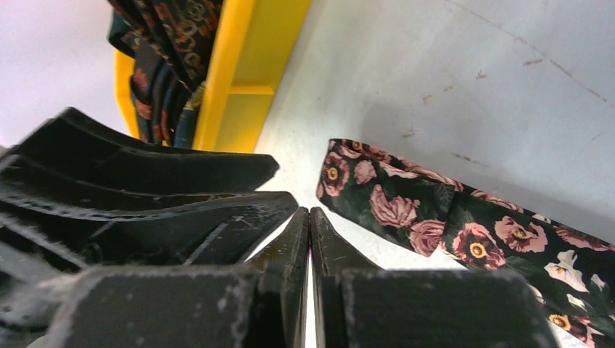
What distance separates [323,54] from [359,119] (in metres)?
0.05

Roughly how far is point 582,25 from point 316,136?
149 millimetres

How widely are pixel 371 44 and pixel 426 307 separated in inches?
6.71

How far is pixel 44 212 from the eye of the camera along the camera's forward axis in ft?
0.35

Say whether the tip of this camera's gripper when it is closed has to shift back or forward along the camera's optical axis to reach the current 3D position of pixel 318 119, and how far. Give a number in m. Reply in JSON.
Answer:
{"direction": "forward", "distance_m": 0.070}

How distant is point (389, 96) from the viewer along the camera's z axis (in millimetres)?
173

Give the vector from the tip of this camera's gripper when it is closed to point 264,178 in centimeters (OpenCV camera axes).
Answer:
(-2.9, -1.5, 5.5)

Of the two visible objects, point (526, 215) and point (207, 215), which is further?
point (207, 215)

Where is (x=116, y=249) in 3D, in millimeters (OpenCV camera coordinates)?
(-84, 32, 134)

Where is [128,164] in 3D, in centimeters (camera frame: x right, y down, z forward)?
(-10.0, -0.6, 17.1)

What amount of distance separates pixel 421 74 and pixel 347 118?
0.06 m

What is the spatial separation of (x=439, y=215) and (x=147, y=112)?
0.24m

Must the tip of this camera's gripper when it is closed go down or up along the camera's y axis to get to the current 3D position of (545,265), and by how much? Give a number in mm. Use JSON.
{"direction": "down", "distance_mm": 17}

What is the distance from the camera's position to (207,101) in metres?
0.20

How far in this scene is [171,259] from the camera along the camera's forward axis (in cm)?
15.0

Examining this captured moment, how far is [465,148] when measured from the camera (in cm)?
14.7

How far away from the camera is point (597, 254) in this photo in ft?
0.36

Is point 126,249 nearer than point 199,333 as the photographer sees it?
No

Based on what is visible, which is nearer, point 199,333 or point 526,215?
point 199,333

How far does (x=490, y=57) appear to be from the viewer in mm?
133

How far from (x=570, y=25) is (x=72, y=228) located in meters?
0.20

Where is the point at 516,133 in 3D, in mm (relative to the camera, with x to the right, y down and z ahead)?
(87, -17, 130)

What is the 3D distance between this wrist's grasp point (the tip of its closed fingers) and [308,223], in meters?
0.03

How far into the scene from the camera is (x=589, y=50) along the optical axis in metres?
0.11

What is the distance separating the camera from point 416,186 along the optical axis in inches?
5.42

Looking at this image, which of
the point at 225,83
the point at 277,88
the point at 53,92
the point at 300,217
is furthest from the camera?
the point at 53,92

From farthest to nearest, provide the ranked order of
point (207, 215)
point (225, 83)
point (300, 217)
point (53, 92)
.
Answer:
point (53, 92) → point (225, 83) → point (207, 215) → point (300, 217)
